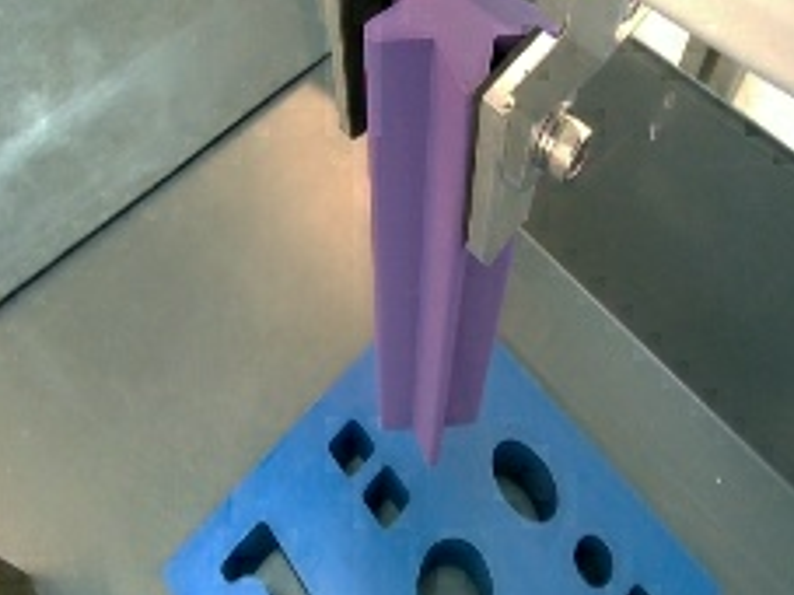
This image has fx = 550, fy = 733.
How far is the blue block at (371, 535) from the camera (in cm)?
31.9
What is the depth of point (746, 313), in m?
0.35
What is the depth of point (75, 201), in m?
0.46
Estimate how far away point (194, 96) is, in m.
0.51
